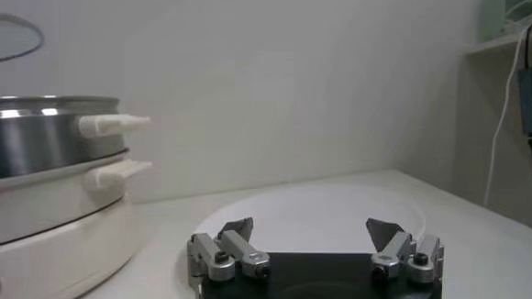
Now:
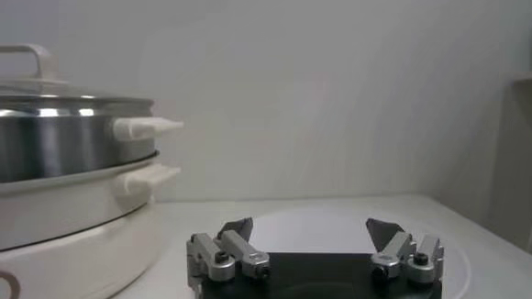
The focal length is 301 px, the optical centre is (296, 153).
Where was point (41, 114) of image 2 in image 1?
[3, 115]
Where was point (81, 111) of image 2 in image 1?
[43, 111]
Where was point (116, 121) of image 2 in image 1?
[80, 119]
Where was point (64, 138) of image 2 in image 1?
[28, 137]
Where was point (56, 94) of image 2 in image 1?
[16, 96]
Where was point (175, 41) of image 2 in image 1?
[135, 41]
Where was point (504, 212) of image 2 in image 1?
[467, 177]
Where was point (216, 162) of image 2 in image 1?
[189, 157]
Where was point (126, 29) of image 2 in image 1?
[82, 32]
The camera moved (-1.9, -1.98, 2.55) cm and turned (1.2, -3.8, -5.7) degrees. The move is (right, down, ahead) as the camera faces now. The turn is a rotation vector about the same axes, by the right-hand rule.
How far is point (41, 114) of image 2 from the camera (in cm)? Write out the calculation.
Same point in image 1: (3, 115)
Lens distortion: small
Without the rotation = (3, 115) rotated by (-1.2, 3.8, 5.7) degrees = (45, 97)
Parallax in y = 97 − 114 = -17 px
Pixels from centre = 97 − 153 = -56 px
Depth = (focal length × move down − pixels from centre × move ahead) ÷ parallax = (301 × (-1.98) − (-56) × 2.55) ÷ (-17) = (-595.98 − (-142.8)) ÷ (-17) = -453.18 ÷ (-17) = 26.7 cm
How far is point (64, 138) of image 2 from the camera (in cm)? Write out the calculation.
Same point in image 1: (28, 137)
Lens distortion: small
Without the rotation = (28, 137) rotated by (-1.2, 3.8, 5.7) degrees = (65, 120)
Parallax in y = 120 − 138 = -18 px
Pixels from centre = 120 − 153 = -33 px
Depth = (focal length × move down − pixels from centre × move ahead) ÷ parallax = (301 × (-1.98) − (-33) × 2.55) ÷ (-18) = (-595.98 − (-84.15)) ÷ (-18) = -511.83 ÷ (-18) = 28.4 cm
